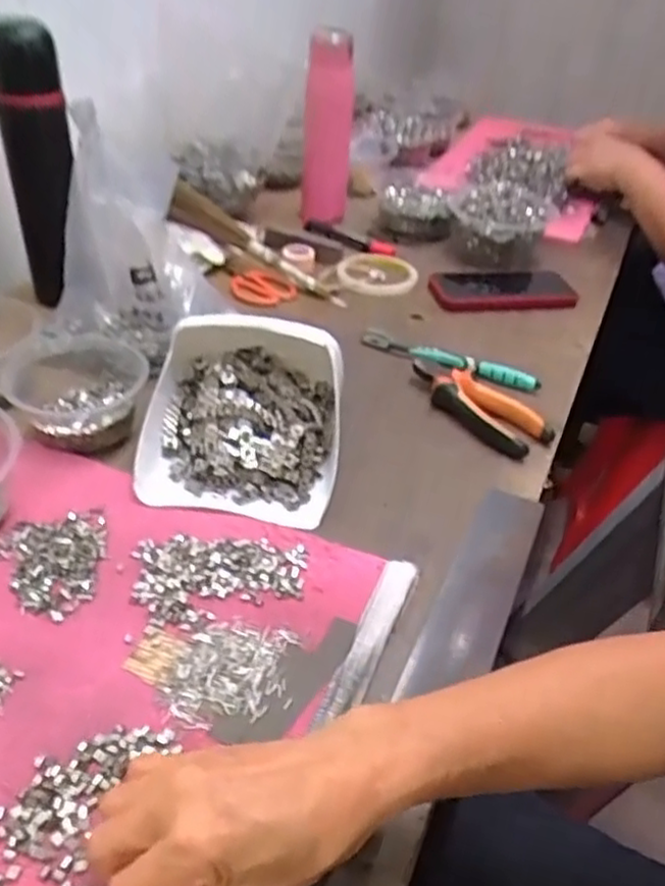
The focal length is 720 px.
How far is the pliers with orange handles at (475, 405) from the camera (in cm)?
66.5
